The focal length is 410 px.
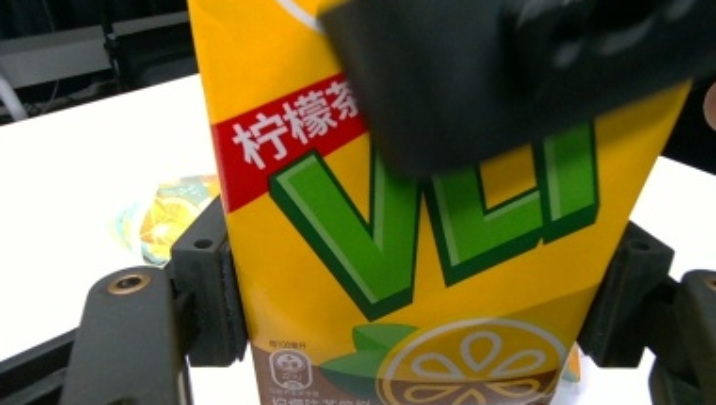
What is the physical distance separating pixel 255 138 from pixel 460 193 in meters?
0.033

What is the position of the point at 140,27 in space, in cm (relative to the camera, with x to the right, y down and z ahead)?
(-61.4, -49.5, 117.4)

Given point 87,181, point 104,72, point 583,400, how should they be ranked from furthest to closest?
point 104,72, point 87,181, point 583,400

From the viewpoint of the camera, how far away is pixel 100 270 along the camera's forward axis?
0.832ft

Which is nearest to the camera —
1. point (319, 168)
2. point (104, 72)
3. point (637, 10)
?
point (637, 10)

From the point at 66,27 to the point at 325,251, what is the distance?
197.5 cm

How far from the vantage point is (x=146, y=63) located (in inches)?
42.53

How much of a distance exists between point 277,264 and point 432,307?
30mm

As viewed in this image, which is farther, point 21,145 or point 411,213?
point 21,145

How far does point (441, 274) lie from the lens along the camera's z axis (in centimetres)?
7.3

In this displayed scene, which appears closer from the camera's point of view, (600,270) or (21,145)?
(600,270)

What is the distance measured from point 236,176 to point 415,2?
37mm

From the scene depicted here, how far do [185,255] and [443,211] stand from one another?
0.046 meters

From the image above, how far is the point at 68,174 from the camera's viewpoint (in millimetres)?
329

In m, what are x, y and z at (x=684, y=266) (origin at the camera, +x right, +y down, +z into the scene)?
(0.211, 0.042, 0.254)

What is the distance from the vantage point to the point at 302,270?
0.242ft

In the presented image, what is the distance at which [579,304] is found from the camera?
3.06 inches

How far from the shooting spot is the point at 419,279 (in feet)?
0.242

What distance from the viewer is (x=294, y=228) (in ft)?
0.227

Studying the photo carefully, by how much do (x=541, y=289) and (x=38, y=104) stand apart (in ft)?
6.587

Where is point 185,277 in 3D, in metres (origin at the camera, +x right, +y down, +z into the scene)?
(-0.032, 0.014, 0.076)

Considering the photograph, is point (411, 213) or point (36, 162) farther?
point (36, 162)

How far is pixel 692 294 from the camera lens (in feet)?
0.210
